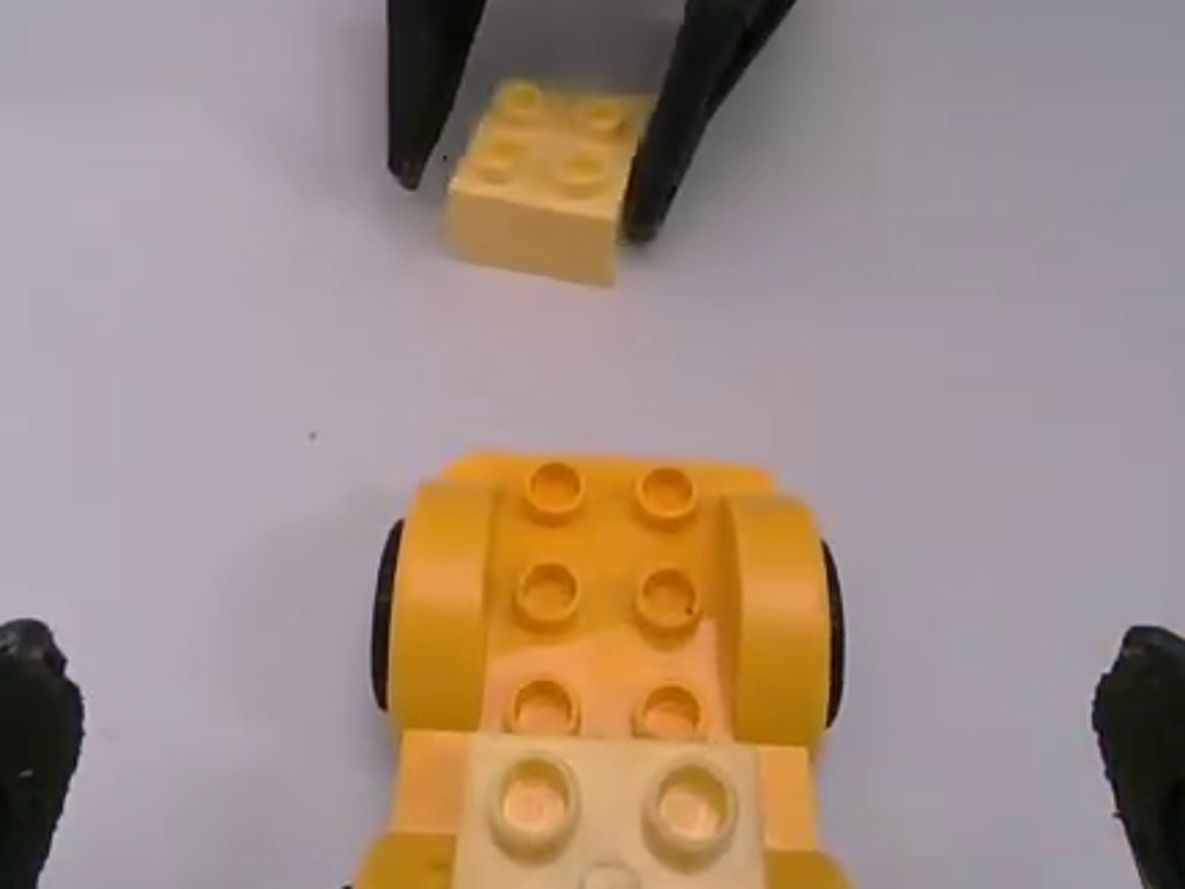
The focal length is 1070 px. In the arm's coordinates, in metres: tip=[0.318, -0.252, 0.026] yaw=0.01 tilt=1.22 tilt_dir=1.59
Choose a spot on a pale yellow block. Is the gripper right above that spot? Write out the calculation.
Pale yellow block: pixel (614, 849)
Where the gripper would land: (591, 787)
Gap right in the image ≈ 0.002 m
Gap up in the image ≈ -0.006 m
Image right, in the arm's axes = (cos(yaw), sin(yaw)) = (cos(0.01), sin(0.01)) = (1.000, 0.010)
Image up, in the arm's axes = (-sin(yaw), cos(yaw)) = (-0.010, 1.000)
Move = gap right × image right + gap up × image up = 0.002 × (1.000, 0.010) + (-0.006) × (-0.010, 1.000) = (0.002, -0.006) m
New position = tip + move = (0.318, -0.252) + (0.002, -0.006) = (0.320, -0.258) m
Length of the move = √(0.002² + (-0.006)²) = 0.006 m
Lined up (within 0.02 m)? 0.006 < 0.02, so yes
